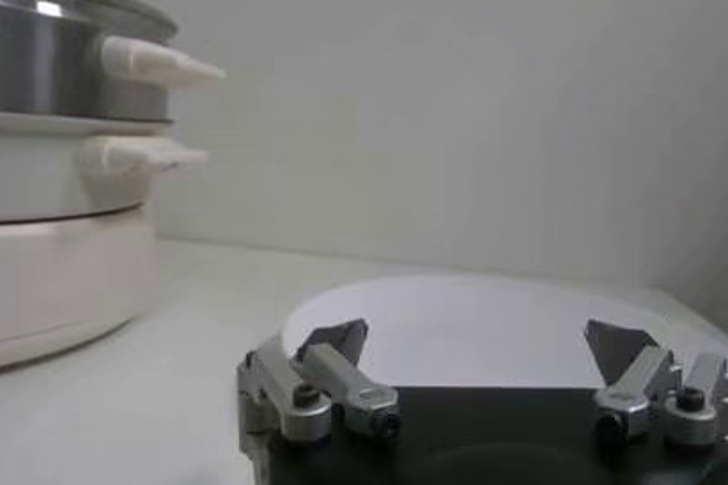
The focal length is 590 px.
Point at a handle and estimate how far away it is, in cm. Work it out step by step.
Location: (139, 61)
Edges: (101, 53), (221, 78)
Size in the image = √((221 − 101)² + (78 − 53)²) = 123 px
Real size ≈ 7.4 cm
Depth = focal length × real size ÷ size in the image = 590 × 7.4 ÷ 123 = 35.5 cm
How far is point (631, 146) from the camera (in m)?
0.706
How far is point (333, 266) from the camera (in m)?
0.660
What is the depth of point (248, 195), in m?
0.703
